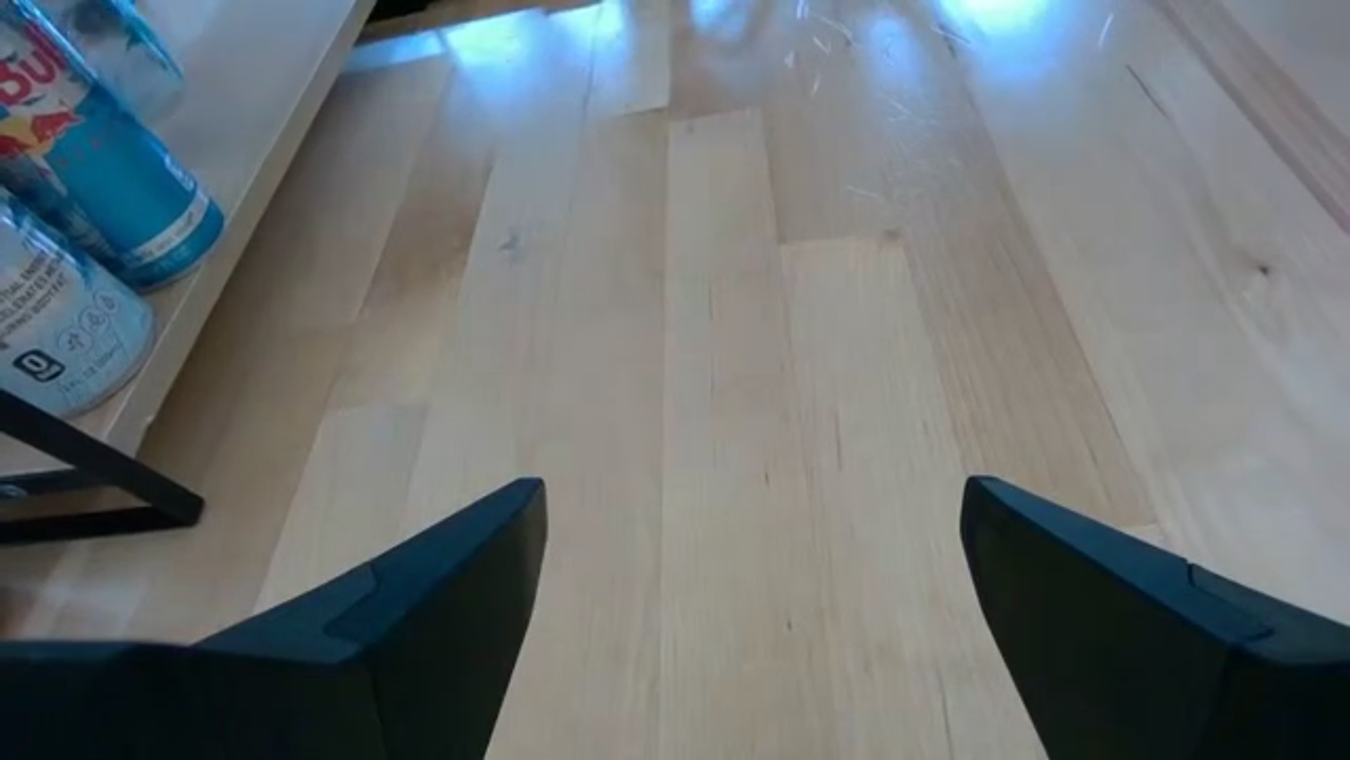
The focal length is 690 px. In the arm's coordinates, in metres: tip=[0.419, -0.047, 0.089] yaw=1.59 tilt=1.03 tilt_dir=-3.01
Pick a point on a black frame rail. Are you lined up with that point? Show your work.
Black frame rail: at (100, 465)
Where the gripper would land if lowered vertically: (785, 675)
Error right in the image ≈ -0.211 m
Error up in the image ≈ 0.063 m
Image right, in the arm's axes = (cos(yaw), sin(yaw)) = (cos(1.59), sin(1.59)) = (-0.019, 1.000)
Image up, in the arm's axes = (-sin(yaw), cos(yaw)) = (-1.000, -0.019)
Move = error right * image right + error up * image up = -0.211 * (-0.019, 1.000) + 0.063 * (-1.000, -0.019) = (-0.059, -0.212) m
New position = tip + move = (0.419, -0.047) + (-0.059, -0.212) = (0.360, -0.259) m
Distance to move = sqrt((-0.059)^2 + (-0.212)^2) = 0.220 m
Lined up (within 0.02 m)? 0.220 >= 0.02, so no
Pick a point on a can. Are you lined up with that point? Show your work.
Can: at (91, 169)
Where the gripper would land if lowered vertically: (785, 675)
Error right in the image ≈ -0.213 m
Error up in the image ≈ 0.147 m
Image right, in the arm's axes = (cos(yaw), sin(yaw)) = (cos(1.59), sin(1.59)) = (-0.019, 1.000)
Image up, in the arm's axes = (-sin(yaw), cos(yaw)) = (-1.000, -0.019)
Move = error right * image right + error up * image up = -0.213 * (-0.019, 1.000) + 0.147 * (-1.000, -0.019) = (-0.143, -0.216) m
New position = tip + move = (0.419, -0.047) + (-0.143, -0.216) = (0.276, -0.263) m
Distance to move = sqrt((-0.143)^2 + (-0.216)^2) = 0.259 m
Lined up (within 0.02 m)? 0.259 >= 0.02, so no
